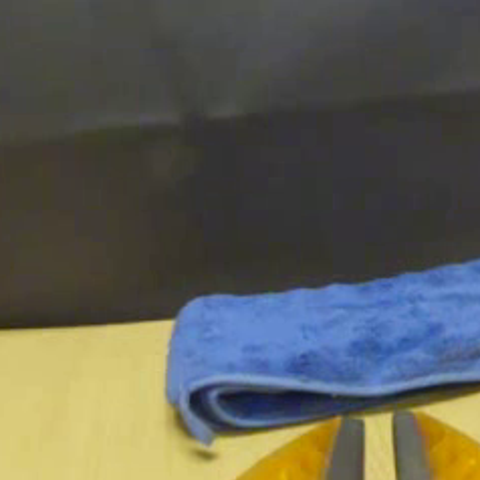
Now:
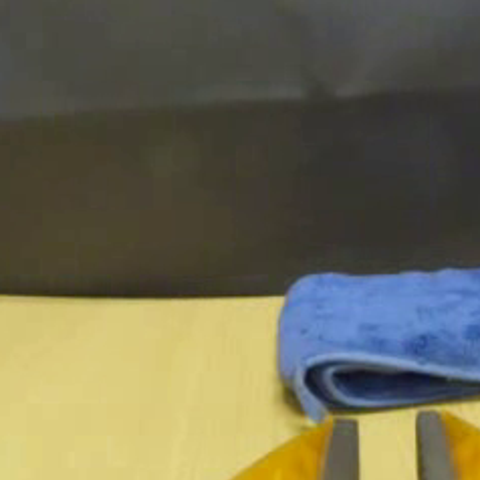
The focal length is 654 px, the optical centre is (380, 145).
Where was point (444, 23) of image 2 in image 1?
[316, 38]
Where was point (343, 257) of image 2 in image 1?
[229, 278]
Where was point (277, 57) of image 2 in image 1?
[150, 80]
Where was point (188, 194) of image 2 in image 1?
[72, 222]
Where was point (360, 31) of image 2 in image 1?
[231, 50]
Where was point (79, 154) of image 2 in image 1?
out of view
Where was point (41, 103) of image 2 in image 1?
out of view
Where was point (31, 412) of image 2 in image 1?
out of view
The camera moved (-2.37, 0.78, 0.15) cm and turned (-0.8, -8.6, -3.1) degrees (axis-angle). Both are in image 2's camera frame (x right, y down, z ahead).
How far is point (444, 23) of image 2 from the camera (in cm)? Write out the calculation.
Same point in image 1: (316, 38)
Lens distortion: too large to triangulate
Estimated depth ≈ 61.6 cm
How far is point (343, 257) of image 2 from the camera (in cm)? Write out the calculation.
Same point in image 1: (229, 278)
Lens distortion: too large to triangulate
Estimated depth ≈ 63.8 cm
